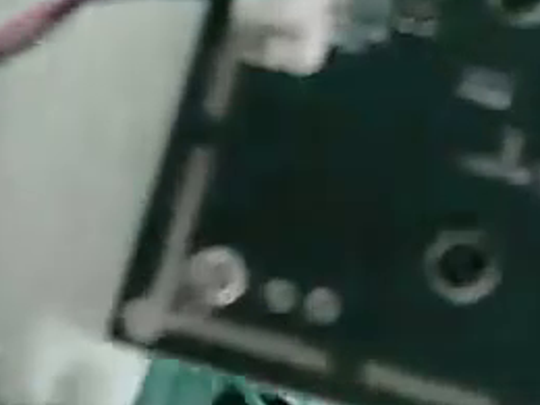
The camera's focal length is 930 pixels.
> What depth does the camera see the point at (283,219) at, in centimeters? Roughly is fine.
~10 cm
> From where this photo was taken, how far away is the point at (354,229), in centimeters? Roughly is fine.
~10 cm
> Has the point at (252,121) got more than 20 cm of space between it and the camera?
no
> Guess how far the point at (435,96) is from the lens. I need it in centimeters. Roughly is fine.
~10 cm
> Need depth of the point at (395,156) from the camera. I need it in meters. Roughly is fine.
~0.10 m
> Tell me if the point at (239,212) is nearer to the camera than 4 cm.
no
